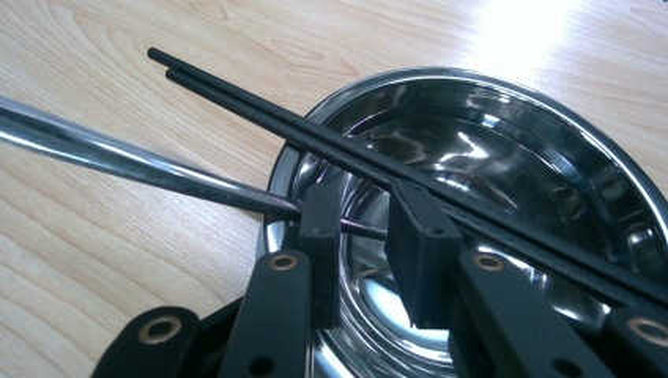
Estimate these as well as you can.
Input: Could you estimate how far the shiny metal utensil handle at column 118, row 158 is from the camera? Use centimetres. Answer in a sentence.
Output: It's about 7.8 cm away.
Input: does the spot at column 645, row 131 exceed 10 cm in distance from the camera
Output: yes
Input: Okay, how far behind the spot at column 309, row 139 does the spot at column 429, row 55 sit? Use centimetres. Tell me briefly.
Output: Around 12.8 cm deeper.
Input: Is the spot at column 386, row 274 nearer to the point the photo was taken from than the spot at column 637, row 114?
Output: yes
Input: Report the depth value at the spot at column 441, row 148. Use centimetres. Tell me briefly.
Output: About 15.8 cm.
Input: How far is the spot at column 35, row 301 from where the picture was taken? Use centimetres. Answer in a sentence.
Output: The depth is 13.4 cm.
